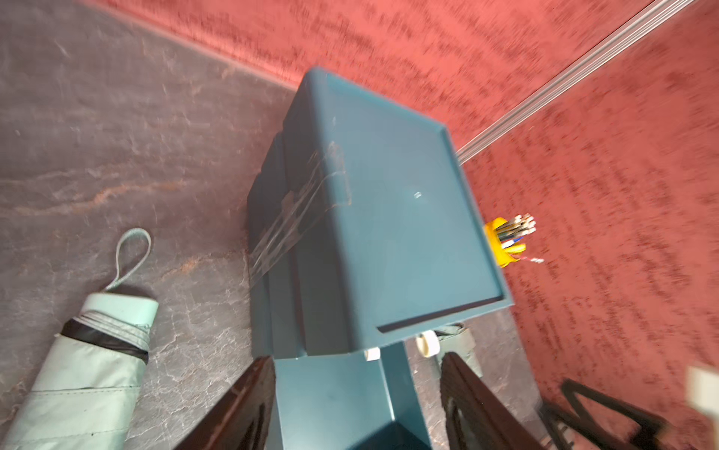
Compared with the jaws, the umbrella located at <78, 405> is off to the left.
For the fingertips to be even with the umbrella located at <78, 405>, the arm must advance 5 cm.
